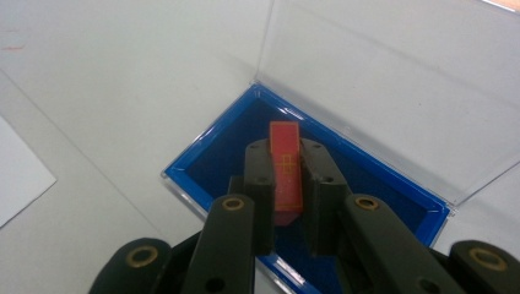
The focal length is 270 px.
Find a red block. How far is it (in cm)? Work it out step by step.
Location: (283, 137)
Edge pixels: (283, 121), (288, 224)
Size in pixels = √((288 − 283)² + (224 − 121)²) = 103 px
Physical size ≈ 3.9 cm
Distance = focal length × physical size ÷ size in pixels = 270 × 3.9 ÷ 103 = 10.2 cm
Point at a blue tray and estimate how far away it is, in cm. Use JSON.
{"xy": [201, 170], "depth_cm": 15.3}
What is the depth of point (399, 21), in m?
0.217
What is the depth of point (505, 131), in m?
0.169
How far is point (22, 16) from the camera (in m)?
0.249
